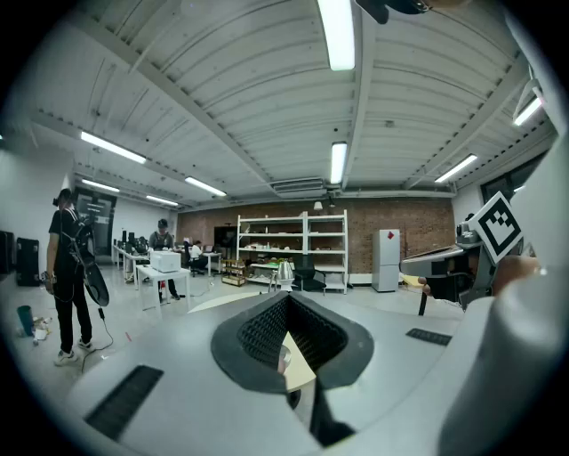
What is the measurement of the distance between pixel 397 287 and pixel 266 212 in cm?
417.5

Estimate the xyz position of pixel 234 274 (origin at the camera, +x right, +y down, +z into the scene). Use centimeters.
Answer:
(-156.0, 144.5, 379.8)

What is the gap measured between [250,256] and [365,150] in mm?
3989

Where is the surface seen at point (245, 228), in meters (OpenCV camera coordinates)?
(-1.284, 0.047, 4.207)

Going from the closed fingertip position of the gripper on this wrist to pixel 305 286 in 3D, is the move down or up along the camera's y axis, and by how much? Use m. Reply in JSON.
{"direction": "down", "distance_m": 1.013}

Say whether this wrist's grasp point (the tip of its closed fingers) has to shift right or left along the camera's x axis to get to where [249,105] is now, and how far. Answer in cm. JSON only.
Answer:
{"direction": "left", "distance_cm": 45.9}

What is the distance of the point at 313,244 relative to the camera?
367.1 centimetres

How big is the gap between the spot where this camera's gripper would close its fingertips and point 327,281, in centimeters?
363.2

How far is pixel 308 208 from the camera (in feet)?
12.746

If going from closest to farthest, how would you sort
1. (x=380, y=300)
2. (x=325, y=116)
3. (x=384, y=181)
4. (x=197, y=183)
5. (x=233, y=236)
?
(x=325, y=116)
(x=380, y=300)
(x=197, y=183)
(x=384, y=181)
(x=233, y=236)

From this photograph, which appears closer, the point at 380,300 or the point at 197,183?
the point at 380,300

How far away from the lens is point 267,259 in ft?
12.068

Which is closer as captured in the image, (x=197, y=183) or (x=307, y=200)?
(x=197, y=183)

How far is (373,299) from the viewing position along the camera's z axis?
7.613ft

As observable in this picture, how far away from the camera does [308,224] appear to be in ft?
11.589

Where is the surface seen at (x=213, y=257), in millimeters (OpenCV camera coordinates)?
(-2614, 1120, 4483)

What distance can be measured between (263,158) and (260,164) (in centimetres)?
25.6

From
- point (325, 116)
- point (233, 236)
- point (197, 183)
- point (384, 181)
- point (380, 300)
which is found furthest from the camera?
point (233, 236)

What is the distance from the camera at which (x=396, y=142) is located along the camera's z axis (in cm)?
167.5

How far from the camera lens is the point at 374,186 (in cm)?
346.9

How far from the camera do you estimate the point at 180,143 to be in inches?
69.35

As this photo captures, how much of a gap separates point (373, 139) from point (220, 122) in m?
2.372

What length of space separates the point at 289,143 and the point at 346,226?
2100 millimetres

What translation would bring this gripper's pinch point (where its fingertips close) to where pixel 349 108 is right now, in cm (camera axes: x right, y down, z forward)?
(79.5, -154.8, 116.0)

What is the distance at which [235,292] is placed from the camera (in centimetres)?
280.7

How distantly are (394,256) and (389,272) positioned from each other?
389 mm

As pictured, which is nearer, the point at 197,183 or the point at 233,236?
the point at 197,183
